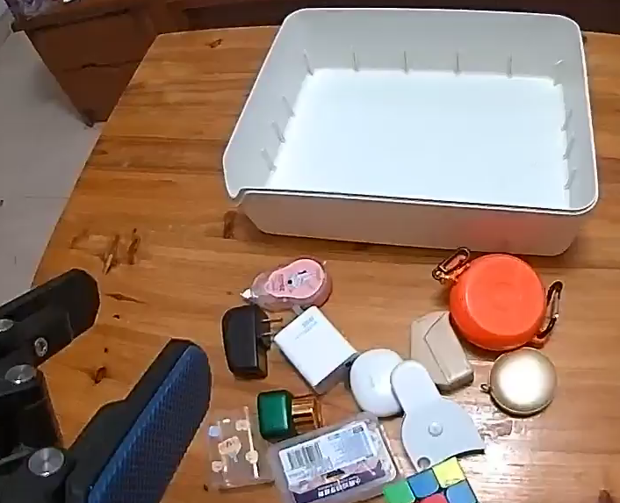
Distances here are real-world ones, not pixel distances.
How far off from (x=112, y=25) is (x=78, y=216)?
0.901 metres

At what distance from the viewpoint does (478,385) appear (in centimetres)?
39.0

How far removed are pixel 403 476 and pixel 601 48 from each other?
50.3 centimetres

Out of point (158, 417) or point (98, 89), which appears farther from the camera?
point (98, 89)

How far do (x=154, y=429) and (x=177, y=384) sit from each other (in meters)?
0.012

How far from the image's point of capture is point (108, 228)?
0.555 metres

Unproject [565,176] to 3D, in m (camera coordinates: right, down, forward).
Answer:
(0.233, -0.067, 0.455)

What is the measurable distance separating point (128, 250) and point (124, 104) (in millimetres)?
224

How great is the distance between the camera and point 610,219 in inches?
16.72

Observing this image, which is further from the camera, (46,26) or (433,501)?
(46,26)

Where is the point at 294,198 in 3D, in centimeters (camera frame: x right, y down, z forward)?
(-1.2, -4.0, 42.0)

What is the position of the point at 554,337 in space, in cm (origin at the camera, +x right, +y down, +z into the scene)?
(18.8, 7.1, 39.1)

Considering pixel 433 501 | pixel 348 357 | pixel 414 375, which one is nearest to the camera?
pixel 433 501

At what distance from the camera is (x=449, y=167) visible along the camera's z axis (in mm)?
491

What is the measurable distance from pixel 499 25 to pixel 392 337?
1.053 ft

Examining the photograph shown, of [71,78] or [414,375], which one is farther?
[71,78]

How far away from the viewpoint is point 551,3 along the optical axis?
108.3 centimetres

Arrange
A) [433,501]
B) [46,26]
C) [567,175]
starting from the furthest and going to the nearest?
[46,26], [567,175], [433,501]

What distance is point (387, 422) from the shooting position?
0.395m

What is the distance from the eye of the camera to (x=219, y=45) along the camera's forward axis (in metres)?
0.667

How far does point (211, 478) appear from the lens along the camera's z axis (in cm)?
40.4

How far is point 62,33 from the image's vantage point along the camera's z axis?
130.4 centimetres

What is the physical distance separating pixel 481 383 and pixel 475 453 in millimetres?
56
